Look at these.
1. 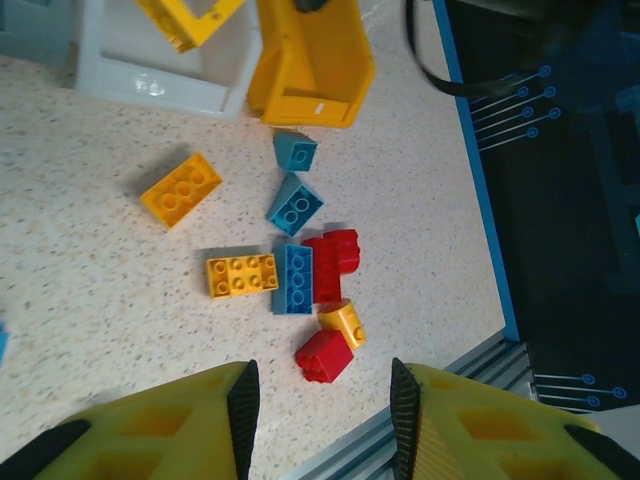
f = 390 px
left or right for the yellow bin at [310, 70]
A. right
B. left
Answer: B. left
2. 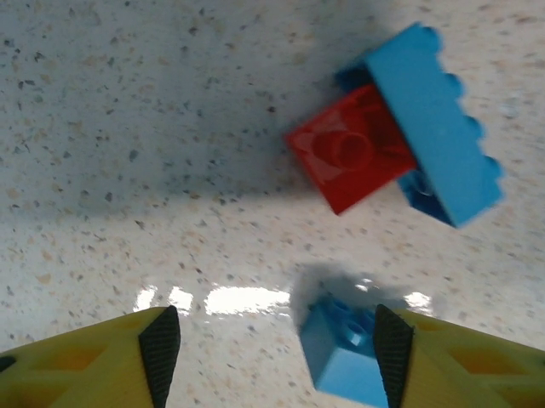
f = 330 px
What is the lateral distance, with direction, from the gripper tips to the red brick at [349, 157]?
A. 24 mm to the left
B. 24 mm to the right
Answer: B. 24 mm to the right
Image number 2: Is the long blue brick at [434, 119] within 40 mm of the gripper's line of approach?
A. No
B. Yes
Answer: A. No
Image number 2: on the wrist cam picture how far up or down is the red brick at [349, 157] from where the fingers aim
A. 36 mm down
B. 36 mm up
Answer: B. 36 mm up
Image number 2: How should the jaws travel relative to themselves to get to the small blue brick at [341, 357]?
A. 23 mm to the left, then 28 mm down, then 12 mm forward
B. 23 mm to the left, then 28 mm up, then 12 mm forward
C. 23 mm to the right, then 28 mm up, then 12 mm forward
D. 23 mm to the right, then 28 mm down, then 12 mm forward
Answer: D. 23 mm to the right, then 28 mm down, then 12 mm forward
